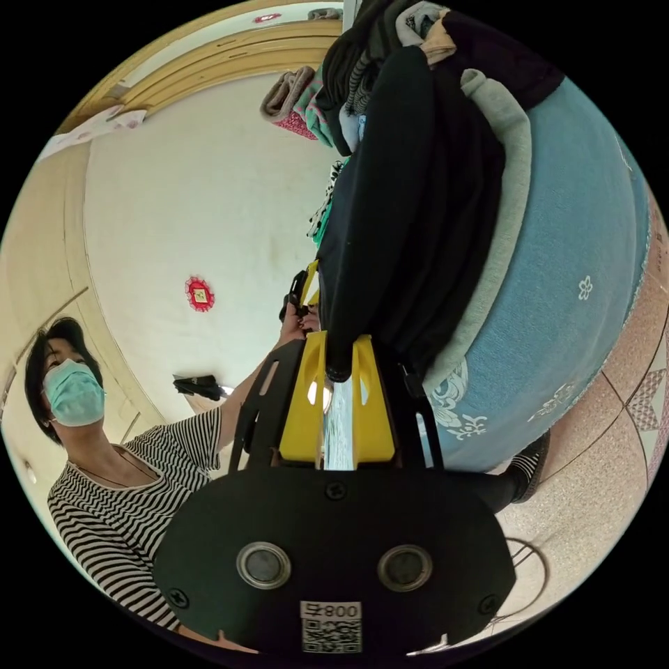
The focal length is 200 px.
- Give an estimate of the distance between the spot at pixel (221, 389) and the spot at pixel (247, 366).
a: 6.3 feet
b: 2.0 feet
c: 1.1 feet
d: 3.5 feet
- b
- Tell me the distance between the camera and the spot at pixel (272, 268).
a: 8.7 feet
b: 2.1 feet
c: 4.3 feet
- c
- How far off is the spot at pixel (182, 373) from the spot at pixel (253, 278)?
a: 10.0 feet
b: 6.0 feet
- b
